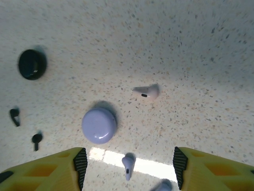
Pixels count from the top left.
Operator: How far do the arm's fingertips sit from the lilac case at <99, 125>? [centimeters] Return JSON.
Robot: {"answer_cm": 11.6}
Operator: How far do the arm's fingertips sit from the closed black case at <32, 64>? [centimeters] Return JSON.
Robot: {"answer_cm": 22.5}
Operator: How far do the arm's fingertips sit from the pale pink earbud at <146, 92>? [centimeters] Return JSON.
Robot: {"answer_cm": 11.4}
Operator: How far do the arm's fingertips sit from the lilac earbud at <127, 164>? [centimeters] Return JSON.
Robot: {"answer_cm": 12.1}
